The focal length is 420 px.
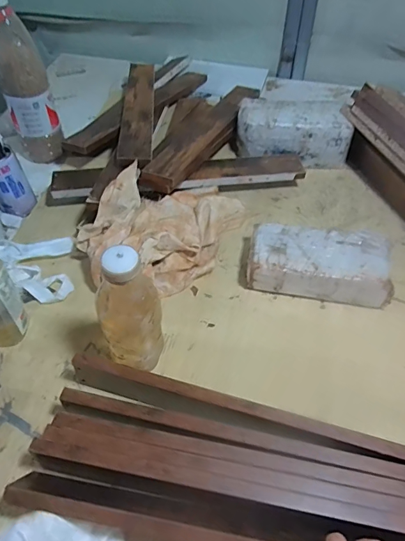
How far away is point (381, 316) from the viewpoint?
63.1 cm

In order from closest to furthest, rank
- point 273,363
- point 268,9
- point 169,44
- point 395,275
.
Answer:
point 273,363 → point 395,275 → point 268,9 → point 169,44

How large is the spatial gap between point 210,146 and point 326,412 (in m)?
0.523

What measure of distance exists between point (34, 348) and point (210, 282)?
0.930 ft

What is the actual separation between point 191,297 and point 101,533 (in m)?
0.335

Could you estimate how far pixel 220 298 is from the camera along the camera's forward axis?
0.668m

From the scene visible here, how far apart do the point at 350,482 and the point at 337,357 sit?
7.00 inches

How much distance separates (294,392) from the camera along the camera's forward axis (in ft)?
1.788

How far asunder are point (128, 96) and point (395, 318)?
0.702 m

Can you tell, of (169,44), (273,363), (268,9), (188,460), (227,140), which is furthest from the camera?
(169,44)

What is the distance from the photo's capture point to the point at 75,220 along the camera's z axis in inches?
32.03

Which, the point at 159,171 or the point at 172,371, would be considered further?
the point at 159,171

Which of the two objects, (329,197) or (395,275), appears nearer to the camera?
(395,275)

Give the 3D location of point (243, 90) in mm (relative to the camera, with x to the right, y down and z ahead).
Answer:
(98, -426, 1002)

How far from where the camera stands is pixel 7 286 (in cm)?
55.4

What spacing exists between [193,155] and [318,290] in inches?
13.19

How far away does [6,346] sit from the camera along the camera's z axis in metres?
0.612

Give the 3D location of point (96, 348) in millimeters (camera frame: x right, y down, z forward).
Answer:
(-152, 113, 610)

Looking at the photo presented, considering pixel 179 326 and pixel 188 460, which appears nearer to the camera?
pixel 188 460

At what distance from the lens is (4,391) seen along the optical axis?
0.569 metres

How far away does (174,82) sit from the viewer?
1.059m

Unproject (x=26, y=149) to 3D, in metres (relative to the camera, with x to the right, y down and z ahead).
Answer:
(-0.385, -0.265, 0.925)

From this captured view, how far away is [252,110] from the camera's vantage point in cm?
83.4
